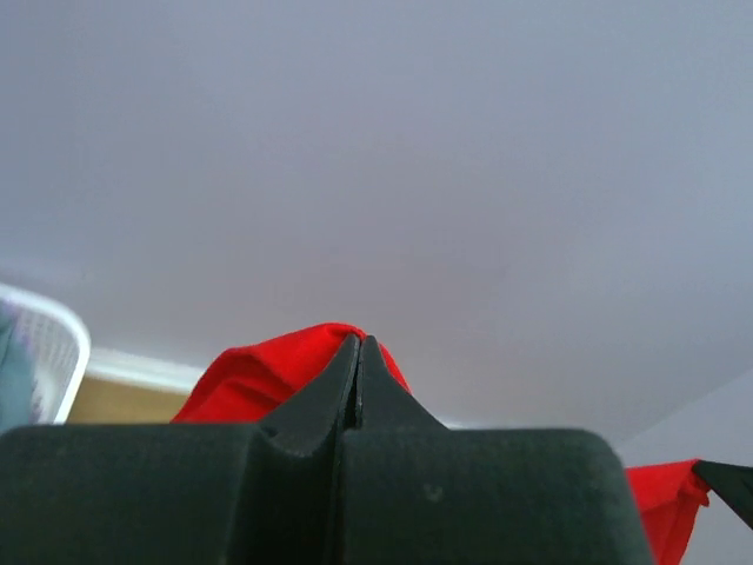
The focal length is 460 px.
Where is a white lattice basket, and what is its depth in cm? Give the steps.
Position in the image: (55, 332)
Edges: (32, 353), (88, 336)
Size in the image = √((88 − 32)² + (353 − 336)²) = 59 px
Actual size ≈ 6.2 cm
Depth = focal length × actual size / size in the image = 460 × 6.2 / 59 = 48.3 cm
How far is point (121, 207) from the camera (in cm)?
44.4
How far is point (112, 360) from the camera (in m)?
0.582
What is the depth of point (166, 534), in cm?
2.9
